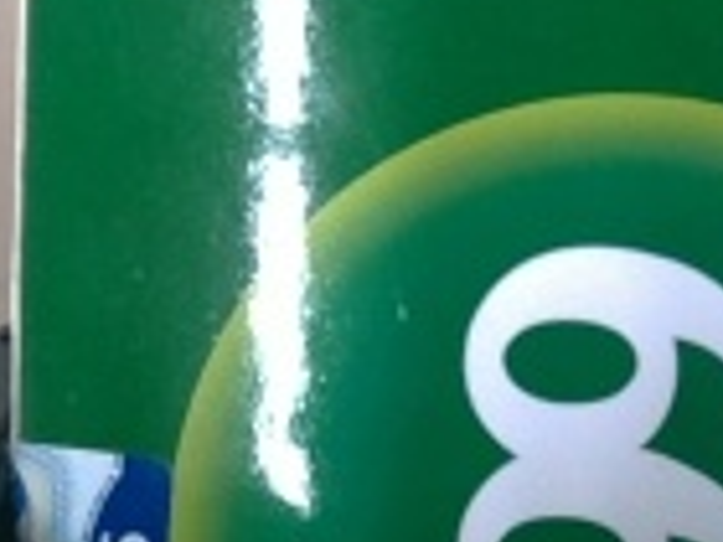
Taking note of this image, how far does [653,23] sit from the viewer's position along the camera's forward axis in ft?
0.226

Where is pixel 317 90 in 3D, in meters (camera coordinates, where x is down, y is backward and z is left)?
(-0.011, -0.071, 0.003)

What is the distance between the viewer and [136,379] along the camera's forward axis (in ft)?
0.240

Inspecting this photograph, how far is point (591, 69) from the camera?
0.227 ft

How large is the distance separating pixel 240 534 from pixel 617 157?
0.034 m

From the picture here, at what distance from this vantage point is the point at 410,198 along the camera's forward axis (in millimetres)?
70

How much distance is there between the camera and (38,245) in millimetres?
73

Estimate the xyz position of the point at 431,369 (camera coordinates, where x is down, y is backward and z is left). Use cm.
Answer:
(0.6, -7.0, -0.4)

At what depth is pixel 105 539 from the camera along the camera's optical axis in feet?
0.243

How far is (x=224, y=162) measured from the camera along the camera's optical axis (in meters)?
0.072

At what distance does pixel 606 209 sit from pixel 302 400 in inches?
0.89

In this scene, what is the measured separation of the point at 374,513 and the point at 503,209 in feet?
0.069

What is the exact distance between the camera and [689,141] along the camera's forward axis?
69mm

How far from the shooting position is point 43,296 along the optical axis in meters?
0.074

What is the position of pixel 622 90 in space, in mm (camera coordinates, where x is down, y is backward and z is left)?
(-11, -69, -16)

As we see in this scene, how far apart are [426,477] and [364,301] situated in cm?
1.2
